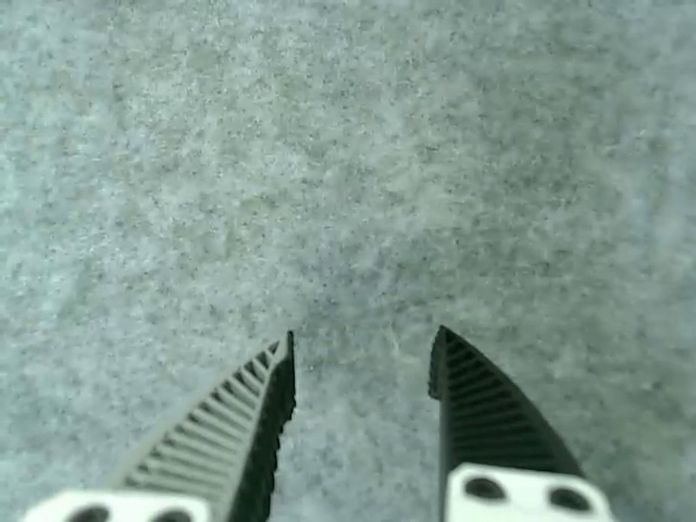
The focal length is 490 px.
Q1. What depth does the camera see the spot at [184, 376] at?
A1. 14.9 cm.

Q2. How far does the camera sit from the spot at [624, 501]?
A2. 14.3 cm.

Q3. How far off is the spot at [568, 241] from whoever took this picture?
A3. 15.1 cm.

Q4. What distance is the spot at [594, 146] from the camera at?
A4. 15.4 cm.

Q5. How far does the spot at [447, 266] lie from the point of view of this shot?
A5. 15.1 cm.

